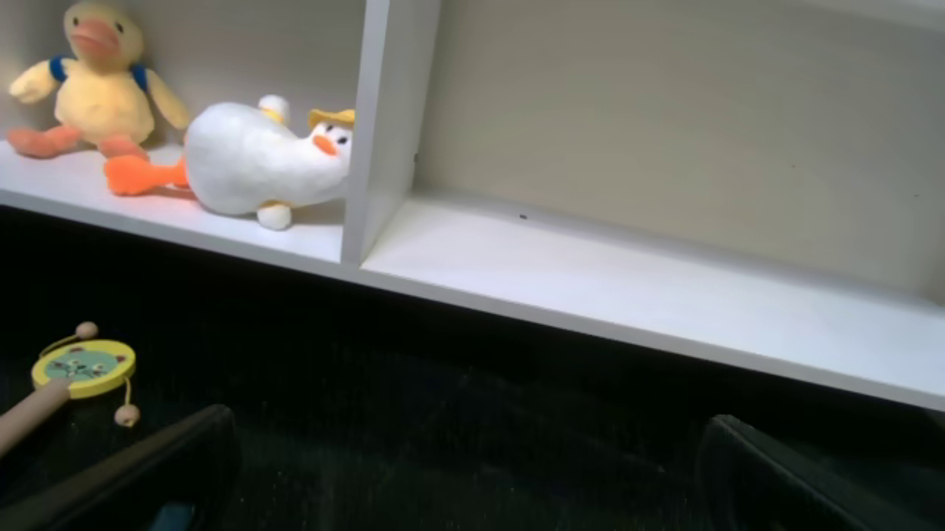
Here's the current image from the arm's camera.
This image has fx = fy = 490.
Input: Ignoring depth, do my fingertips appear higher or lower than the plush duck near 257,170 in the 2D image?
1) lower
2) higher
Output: 1) lower
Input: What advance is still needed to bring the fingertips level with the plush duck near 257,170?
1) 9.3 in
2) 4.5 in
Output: 1) 9.3 in
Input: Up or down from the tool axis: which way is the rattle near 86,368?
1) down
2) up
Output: 1) down
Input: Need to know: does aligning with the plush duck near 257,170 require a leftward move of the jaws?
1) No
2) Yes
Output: 2) Yes
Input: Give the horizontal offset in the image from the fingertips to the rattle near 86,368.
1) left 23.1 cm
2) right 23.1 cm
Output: 1) left 23.1 cm
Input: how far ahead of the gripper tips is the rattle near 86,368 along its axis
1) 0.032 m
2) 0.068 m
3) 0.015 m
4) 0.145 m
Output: 4) 0.145 m
